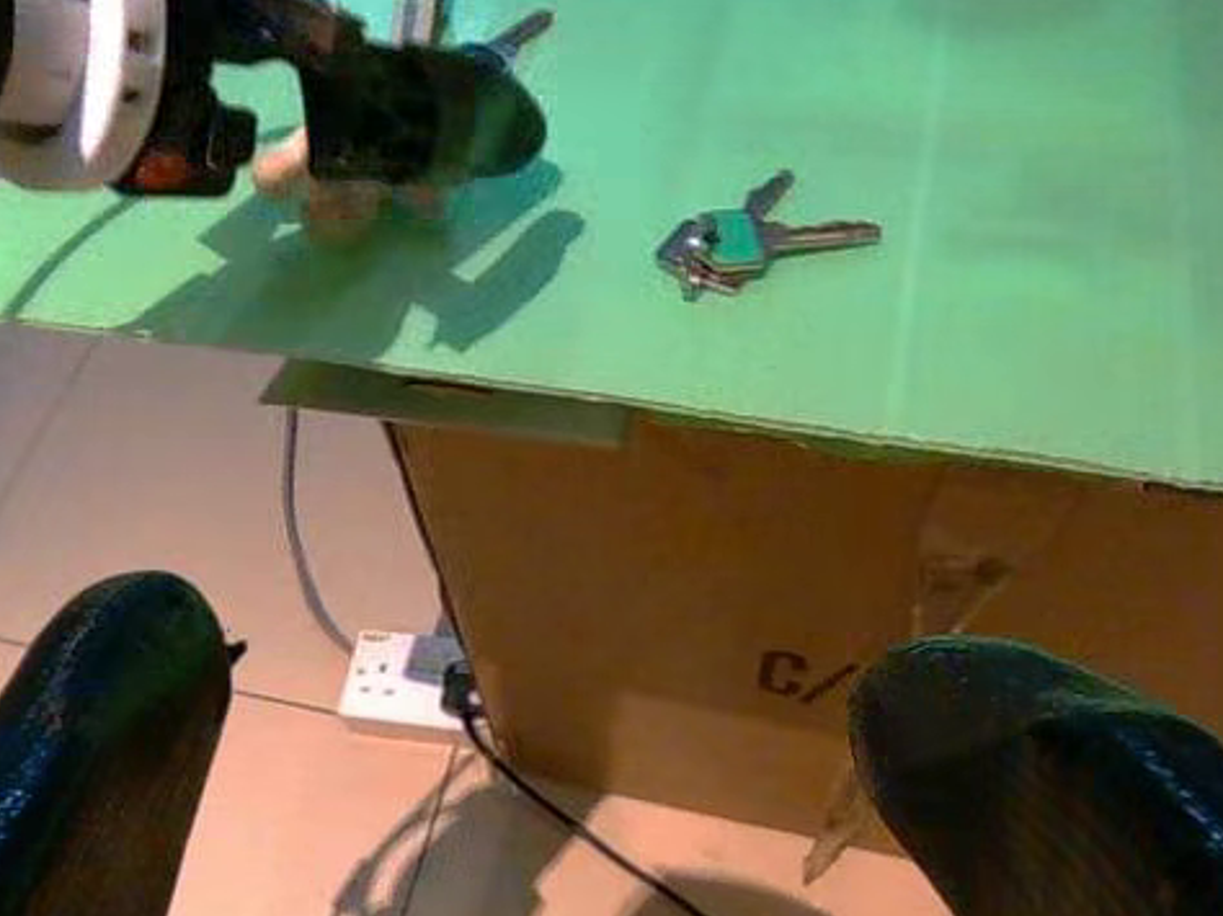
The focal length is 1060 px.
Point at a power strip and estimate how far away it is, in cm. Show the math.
Location: (406, 679)
Endpoints: (344, 681), (442, 681)
Apparent span = 442 - 344 = 98 px
Physical span ≈ 8.2 cm
Depth = focal length · physical span / apparent span = 1060 · 8.2 / 98 = 88.7 cm
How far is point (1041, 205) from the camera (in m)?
0.28
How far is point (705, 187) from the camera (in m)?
0.30
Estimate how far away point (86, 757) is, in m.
0.07
